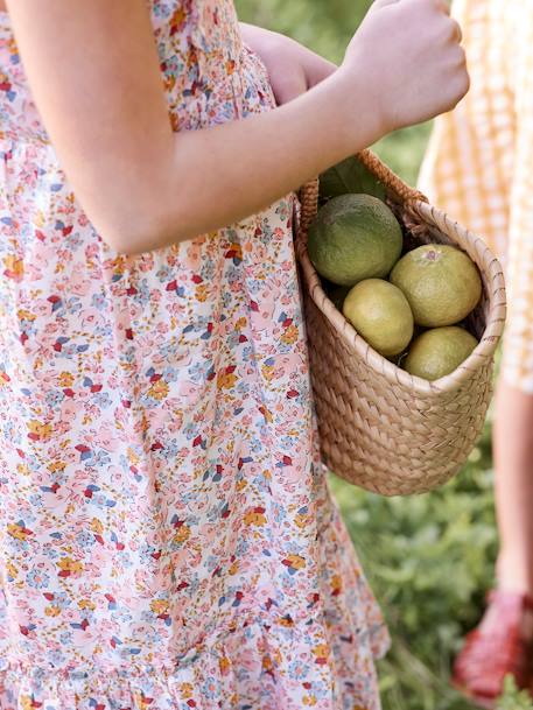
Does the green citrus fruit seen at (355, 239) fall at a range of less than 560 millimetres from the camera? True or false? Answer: false
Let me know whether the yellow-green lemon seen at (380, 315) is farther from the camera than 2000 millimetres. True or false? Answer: false
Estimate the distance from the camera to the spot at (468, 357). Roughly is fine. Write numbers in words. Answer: nine hundred ninety millimetres
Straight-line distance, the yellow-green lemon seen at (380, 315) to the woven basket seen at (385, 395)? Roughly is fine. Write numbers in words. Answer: fifty-seven millimetres
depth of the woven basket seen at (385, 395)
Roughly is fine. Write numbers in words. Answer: one thousand four millimetres
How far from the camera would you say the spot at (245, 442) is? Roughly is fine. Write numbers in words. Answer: one thousand seventy-four millimetres
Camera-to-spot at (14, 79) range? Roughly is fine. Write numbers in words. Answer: nine hundred nine millimetres
